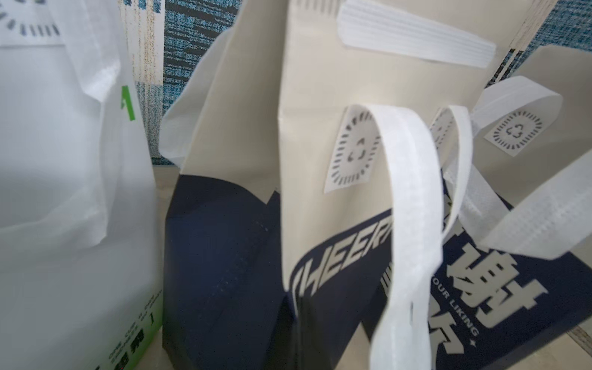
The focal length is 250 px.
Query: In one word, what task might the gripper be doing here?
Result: Grasping
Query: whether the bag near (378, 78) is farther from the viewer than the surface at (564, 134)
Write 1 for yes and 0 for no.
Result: 0
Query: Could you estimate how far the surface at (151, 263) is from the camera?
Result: It's about 14.7 centimeters away.
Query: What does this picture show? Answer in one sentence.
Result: A close-up of several carrier bags with white strap handles, some beige and dark navy and one white, in front of a blue patterned surface.
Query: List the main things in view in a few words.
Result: Beige and navy bags, a white bag, white handles, blue patterned surface
